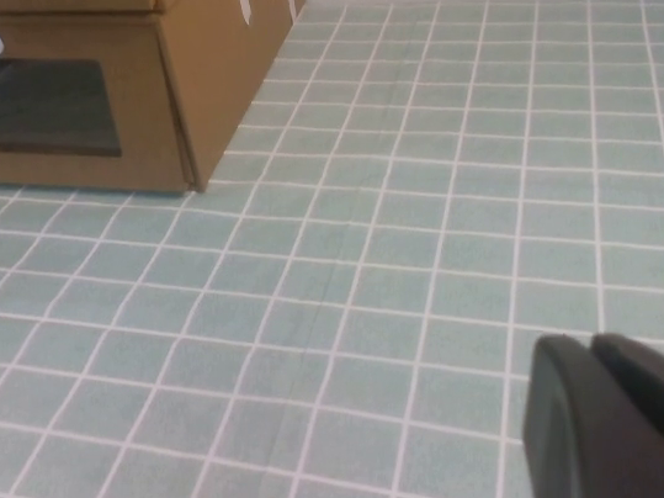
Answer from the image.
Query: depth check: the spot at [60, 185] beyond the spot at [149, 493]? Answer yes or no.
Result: Yes
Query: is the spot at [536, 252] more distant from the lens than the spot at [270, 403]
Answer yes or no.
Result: Yes
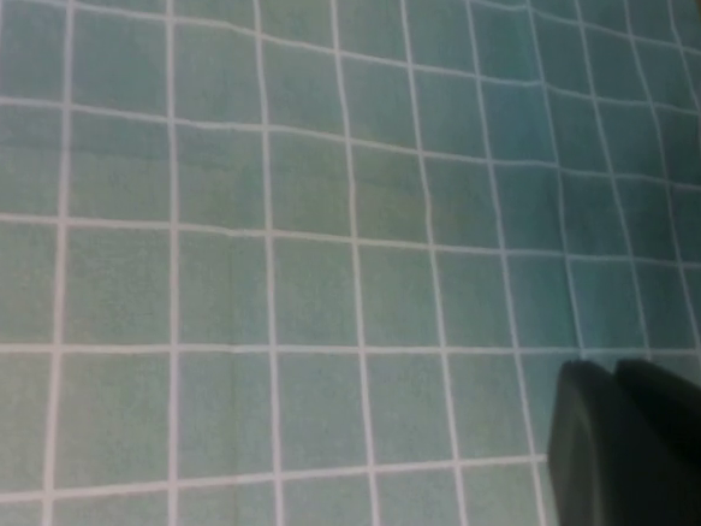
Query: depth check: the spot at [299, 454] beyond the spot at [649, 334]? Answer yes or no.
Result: No
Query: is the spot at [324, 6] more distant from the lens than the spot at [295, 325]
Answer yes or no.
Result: Yes
